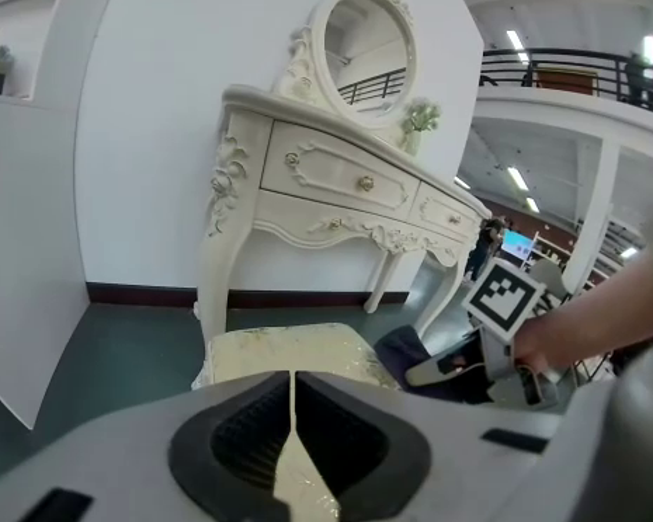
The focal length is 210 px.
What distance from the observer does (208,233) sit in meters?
0.334

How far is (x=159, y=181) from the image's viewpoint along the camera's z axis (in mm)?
562

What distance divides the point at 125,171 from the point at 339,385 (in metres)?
0.860

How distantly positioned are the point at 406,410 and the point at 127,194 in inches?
34.93

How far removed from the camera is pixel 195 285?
787mm

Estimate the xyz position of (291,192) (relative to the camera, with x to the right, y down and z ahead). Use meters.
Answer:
(-0.061, -0.124, 0.369)

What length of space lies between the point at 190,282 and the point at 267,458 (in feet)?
2.905

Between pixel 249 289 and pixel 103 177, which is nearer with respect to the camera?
pixel 103 177

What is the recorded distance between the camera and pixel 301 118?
31.1cm

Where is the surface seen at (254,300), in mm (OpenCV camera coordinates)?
(-338, 193, 956)

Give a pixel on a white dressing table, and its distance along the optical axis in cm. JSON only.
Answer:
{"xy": [329, 171], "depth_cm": 37.7}

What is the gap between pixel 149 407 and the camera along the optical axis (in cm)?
5.1

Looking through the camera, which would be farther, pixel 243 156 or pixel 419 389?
pixel 243 156

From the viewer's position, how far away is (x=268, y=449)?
75mm

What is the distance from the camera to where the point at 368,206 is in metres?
0.479

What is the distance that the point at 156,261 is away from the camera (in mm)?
663

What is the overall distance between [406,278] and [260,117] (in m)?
1.428
